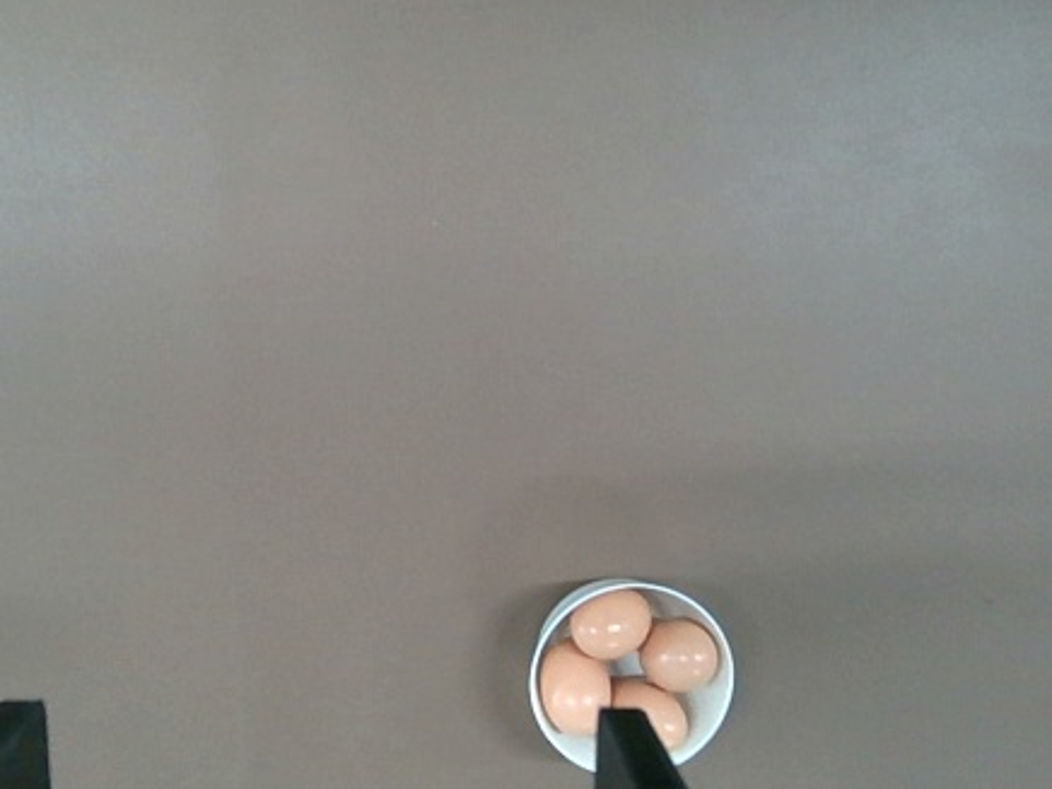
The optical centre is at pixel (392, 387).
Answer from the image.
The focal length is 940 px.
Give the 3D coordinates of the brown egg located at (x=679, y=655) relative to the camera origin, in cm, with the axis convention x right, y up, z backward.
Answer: (16.4, -15.3, -53.2)
